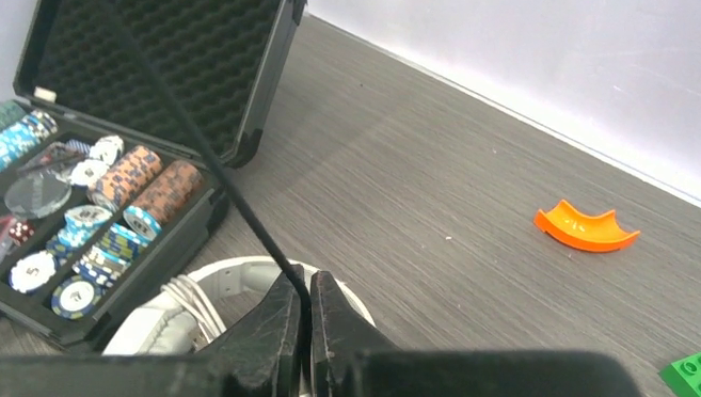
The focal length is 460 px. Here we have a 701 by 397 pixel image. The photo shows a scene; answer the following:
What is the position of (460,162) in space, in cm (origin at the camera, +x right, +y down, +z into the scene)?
(12.3, -4.0, 53.7)

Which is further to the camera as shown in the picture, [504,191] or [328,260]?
[504,191]

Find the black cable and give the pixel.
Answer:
(220, 168)

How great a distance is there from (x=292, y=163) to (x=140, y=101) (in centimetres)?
18.7

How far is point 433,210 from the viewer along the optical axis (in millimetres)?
487

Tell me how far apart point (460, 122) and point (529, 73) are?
10.1cm

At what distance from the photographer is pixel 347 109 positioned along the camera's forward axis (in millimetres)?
608

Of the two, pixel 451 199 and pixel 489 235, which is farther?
pixel 451 199

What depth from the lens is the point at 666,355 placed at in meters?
0.379

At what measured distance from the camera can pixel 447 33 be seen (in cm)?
64.4

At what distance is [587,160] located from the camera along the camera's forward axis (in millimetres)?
539

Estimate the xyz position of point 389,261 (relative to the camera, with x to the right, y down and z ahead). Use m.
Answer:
(0.037, 0.061, 0.441)

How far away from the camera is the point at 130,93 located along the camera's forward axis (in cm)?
51.8

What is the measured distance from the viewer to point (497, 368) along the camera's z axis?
34mm

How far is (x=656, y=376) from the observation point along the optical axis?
0.367m

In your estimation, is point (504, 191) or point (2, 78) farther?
point (2, 78)

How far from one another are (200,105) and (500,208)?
0.336 m

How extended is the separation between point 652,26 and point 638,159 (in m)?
0.141
